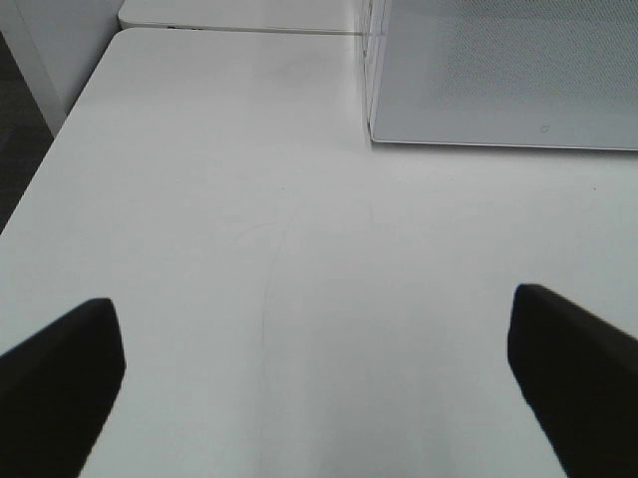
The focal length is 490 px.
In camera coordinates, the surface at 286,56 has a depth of 63.0 centimeters.
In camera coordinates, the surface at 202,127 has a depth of 53.2 centimeters.
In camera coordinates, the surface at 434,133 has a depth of 49.1 centimeters.
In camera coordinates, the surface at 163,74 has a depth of 60.0 centimeters.
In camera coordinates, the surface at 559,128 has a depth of 48.7 centimeters.
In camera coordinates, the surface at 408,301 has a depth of 39.0 centimeters.
